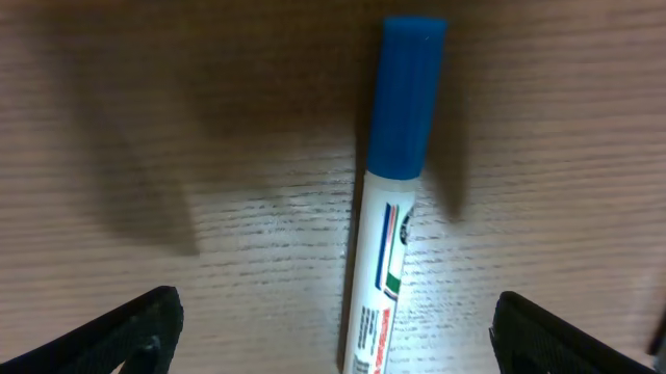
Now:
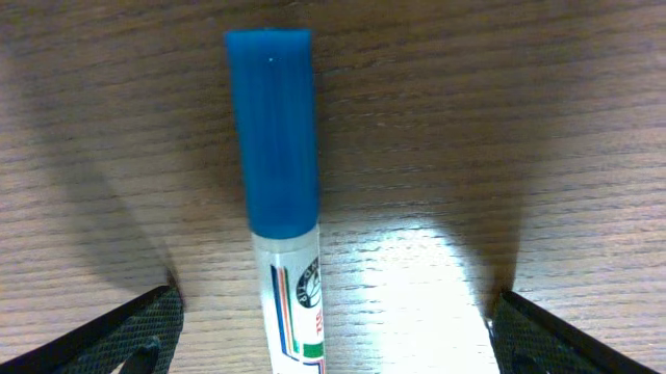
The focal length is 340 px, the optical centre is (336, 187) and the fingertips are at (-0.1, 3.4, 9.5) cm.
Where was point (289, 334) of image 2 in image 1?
[386, 268]
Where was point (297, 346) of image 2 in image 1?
[389, 280]
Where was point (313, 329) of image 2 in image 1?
[400, 266]
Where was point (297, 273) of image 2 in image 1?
[404, 212]
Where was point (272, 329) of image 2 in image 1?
[372, 264]
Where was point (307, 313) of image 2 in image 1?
[401, 249]
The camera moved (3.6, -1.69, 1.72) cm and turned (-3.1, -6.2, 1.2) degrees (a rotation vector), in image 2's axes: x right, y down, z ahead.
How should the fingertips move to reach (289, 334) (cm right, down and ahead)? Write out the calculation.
In image 1: (386, 268)
Lens distortion: small
Corrected for the turn = (386, 268) rotated by (3.1, 6.2, -1.2) degrees = (425, 249)
Disparity in x = 425 - 289 = 136 px
Pixels from centre = 425 - 336 = 89 px
Depth = (focal length · move right - pixels from centre · move ahead) / disparity = (340 · 3.6 - 89 · 1.72) / 136 = (1224 - 153.08) / 136 = 1070.92 / 136 = 7.9 cm
Right of the camera = (x - centre x) · depth / focal length = (289 - 336) · 7.9 / 340 = -1.1 cm
Down from the camera = (y - centre y) · depth / focal length = (334 - 187) · 7.9 / 340 = 3.4 cm
Offset = (right, down, depth) - fingertips = (-1.1, 3.4, 7.9) - (-0.1, 3.4, 9.5) = (-1.0, 0.0, -1.6) cm
If I closed now, would that point be between the fingertips? yes
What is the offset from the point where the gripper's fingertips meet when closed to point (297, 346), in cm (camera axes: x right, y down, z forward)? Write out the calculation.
In image 1: (389, 280)
Lens distortion: small
Corrected for the turn = (389, 280) rotated by (3.1, 6.2, -1.2) degrees = (428, 261)
Disparity in x = 428 - 297 = 131 px
Pixels from centre = 428 - 336 = 92 px
Depth = (focal length · move right - pixels from centre · move ahead) / disparity = (340 · 3.6 - 92 · 1.72) / 131 = (1224 - 158.24) / 131 = 1065.76 / 131 = 8.1 cm
Right of the camera = (x - centre x) · depth / focal length = (297 - 336) · 8.1 / 340 = -0.9 cm
Down from the camera = (y - centre y) · depth / focal length = (346 - 187) · 8.1 / 340 = 3.8 cm
Offset = (right, down, depth) - fingertips = (-0.9, 3.8, 8.1) - (-0.1, 3.4, 9.5) = (-0.8, 0.4, -1.4) cm
If I closed now, would that point be between the fingertips? yes
